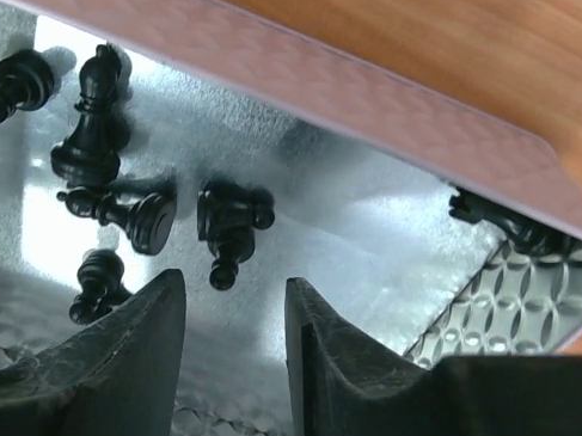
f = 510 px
> At what distance from the camera does point (111, 407) appear?
[A] 78 mm [B] 38 mm [C] 18 mm
A
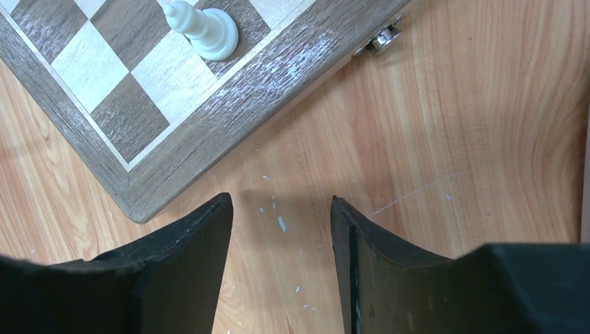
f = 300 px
> At what distance from the camera does point (401, 256) appear?
[A] 39 mm [B] 249 mm [C] 134 mm [D] 72 mm
D
